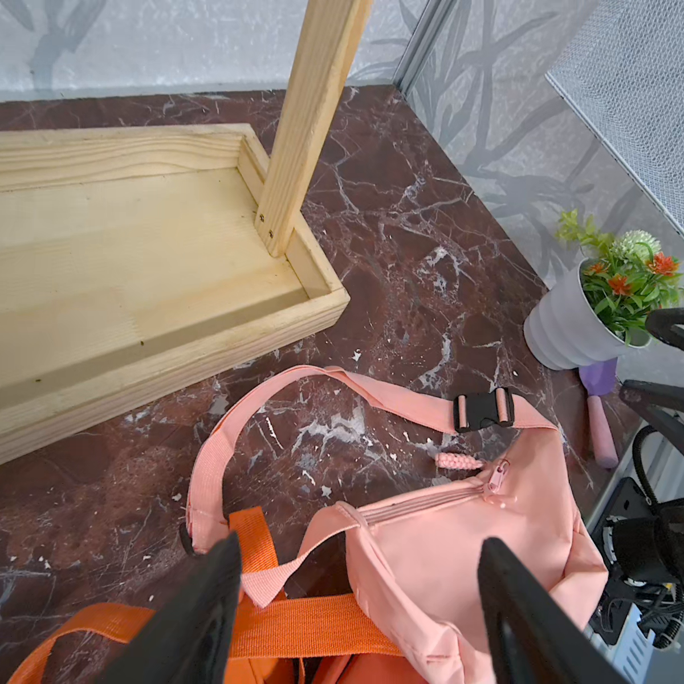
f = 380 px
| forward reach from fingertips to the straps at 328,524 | 0.11 metres |
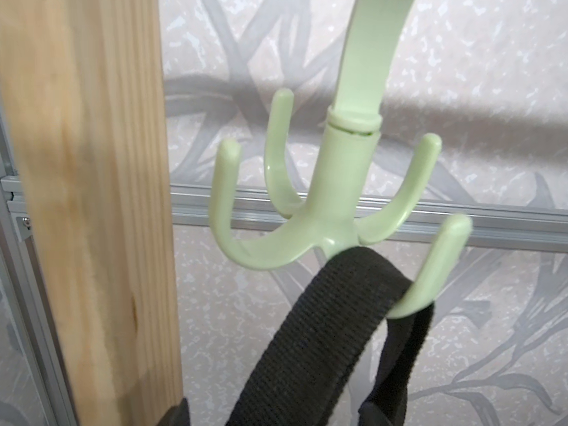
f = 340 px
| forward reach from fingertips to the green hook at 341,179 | 0.03 metres |
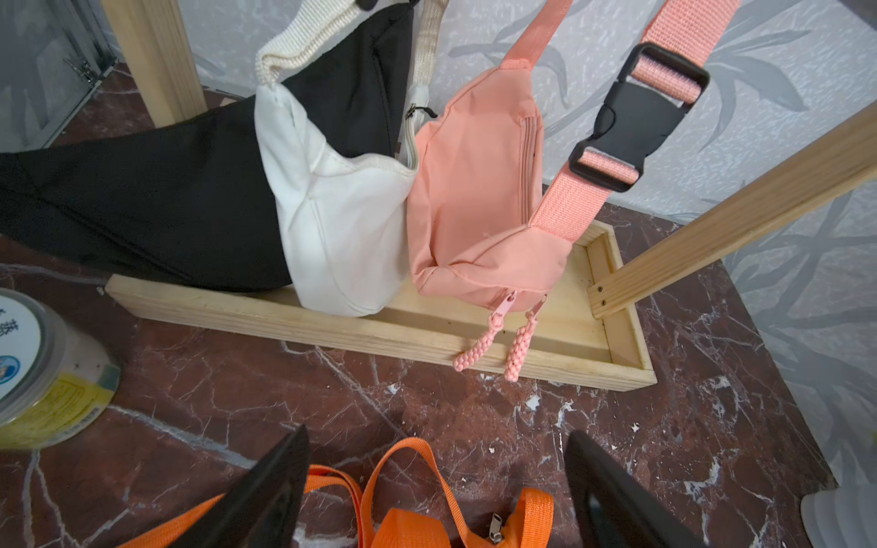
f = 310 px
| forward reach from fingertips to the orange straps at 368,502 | 0.09 metres |
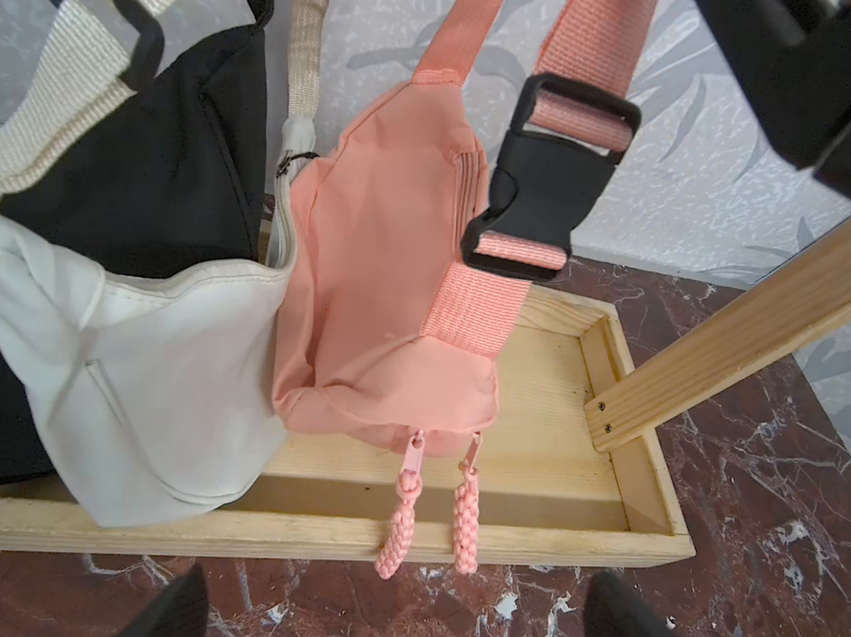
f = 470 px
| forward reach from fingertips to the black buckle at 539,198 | 0.10 metres |
